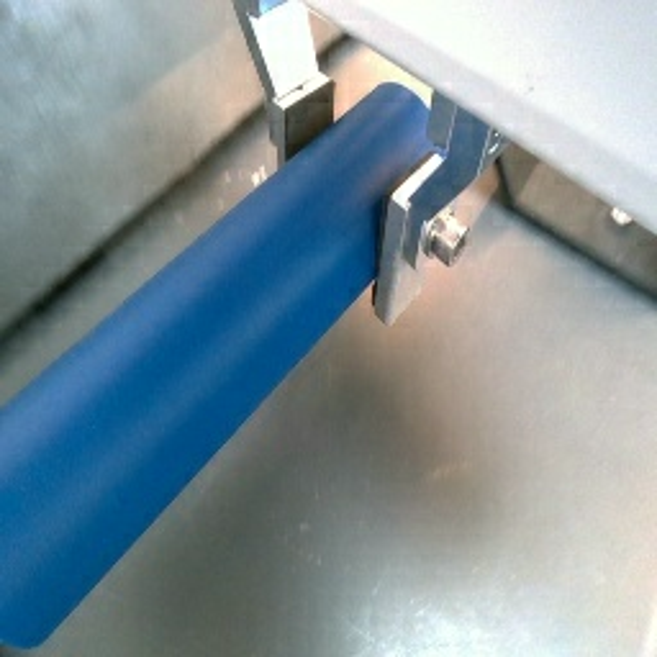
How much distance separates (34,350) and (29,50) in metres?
0.103

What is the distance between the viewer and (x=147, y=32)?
8.26 inches

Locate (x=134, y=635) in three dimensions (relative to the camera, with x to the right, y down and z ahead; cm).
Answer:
(-6.1, 7.5, 13.1)

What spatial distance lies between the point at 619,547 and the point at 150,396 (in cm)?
16.1

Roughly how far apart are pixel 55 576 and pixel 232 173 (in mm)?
178

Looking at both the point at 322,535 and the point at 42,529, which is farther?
the point at 322,535

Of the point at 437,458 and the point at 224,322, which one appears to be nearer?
the point at 224,322

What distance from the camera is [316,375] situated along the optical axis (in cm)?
17.3

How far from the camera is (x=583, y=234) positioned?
197mm

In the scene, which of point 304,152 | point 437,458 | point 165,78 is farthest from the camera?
point 165,78

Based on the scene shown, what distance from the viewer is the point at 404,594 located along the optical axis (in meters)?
0.136

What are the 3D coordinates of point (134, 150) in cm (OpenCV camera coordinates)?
(-9.6, -7.0, 20.6)

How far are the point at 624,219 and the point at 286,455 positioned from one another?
18.6 cm

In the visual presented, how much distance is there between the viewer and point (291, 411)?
0.165 metres

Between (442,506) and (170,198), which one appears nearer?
(442,506)

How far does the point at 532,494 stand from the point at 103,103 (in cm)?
23.4

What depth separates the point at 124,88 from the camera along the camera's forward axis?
203 mm

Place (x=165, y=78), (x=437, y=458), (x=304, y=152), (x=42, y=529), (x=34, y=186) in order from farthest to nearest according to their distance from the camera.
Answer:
(x=165, y=78), (x=34, y=186), (x=437, y=458), (x=304, y=152), (x=42, y=529)

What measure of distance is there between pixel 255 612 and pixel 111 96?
0.192 meters

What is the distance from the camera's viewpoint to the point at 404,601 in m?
0.134

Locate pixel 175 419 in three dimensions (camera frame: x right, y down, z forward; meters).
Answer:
(-0.037, 0.017, 0.102)

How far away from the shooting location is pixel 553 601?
134mm

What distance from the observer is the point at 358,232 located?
0.129 m
